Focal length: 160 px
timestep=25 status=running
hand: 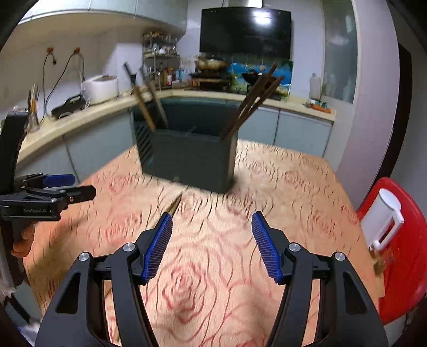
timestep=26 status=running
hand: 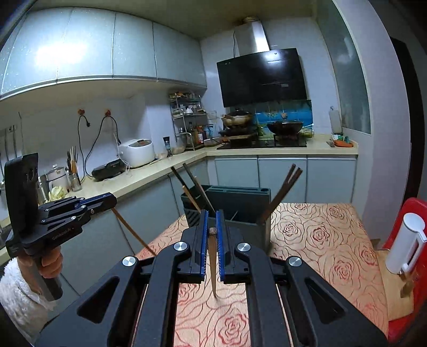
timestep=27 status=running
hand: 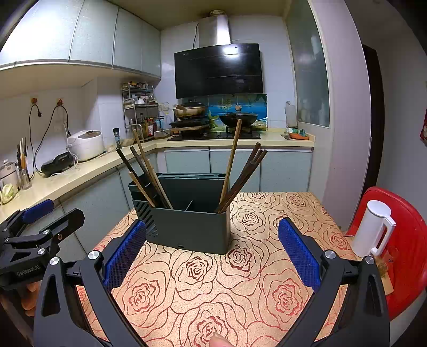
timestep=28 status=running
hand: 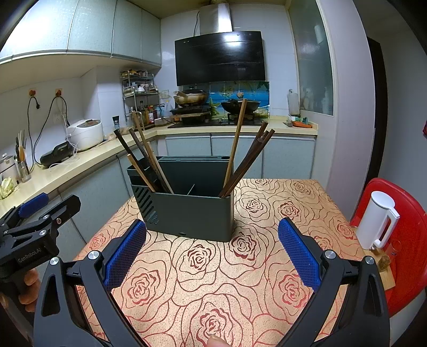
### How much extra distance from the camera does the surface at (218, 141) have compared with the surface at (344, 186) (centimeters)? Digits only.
36.9

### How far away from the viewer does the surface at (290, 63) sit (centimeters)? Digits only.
117.8

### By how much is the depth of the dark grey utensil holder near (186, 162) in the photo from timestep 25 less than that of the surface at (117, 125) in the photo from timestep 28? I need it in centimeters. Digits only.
81.7

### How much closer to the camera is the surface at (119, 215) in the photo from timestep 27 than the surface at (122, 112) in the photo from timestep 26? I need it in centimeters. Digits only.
45.3

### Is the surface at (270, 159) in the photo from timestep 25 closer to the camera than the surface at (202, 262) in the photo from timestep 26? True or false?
false

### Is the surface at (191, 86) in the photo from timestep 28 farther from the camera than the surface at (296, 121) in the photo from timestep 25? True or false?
true

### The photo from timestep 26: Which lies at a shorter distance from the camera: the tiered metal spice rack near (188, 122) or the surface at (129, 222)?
surface at (129, 222)

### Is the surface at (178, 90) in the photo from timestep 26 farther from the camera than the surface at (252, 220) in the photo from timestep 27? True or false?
true

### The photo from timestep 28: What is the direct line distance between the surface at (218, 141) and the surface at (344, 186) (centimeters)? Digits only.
90.4

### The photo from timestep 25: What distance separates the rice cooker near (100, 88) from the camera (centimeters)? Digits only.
79.0

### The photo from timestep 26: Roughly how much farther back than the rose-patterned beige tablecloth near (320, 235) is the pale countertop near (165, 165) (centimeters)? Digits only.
69.1

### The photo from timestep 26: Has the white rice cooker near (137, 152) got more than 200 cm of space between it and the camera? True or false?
false

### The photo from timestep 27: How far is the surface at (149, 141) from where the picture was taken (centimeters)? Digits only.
137.6

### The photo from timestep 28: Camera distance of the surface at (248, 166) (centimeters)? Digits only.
24.7

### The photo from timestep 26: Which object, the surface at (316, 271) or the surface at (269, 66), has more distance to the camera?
surface at (269, 66)

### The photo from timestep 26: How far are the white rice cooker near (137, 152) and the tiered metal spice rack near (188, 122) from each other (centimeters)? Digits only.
66.0

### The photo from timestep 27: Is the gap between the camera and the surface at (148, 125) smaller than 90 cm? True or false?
false

